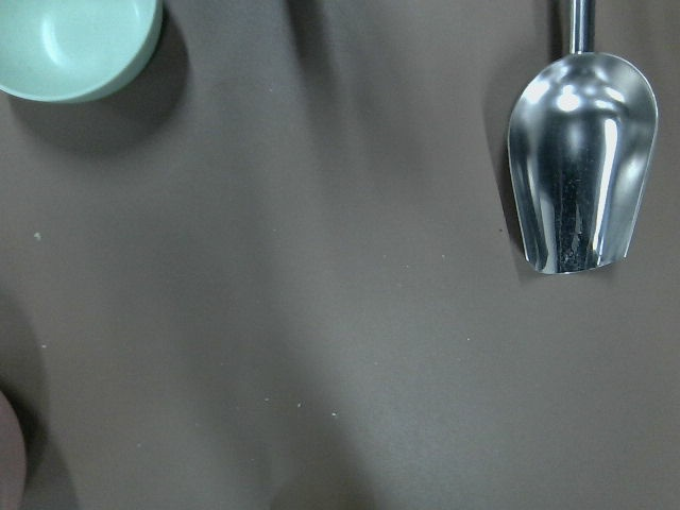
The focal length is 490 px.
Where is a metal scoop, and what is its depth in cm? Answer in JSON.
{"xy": [584, 121], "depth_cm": 31.9}
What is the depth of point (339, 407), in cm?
36.3
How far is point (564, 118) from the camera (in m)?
0.320
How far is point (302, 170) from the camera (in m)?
0.357
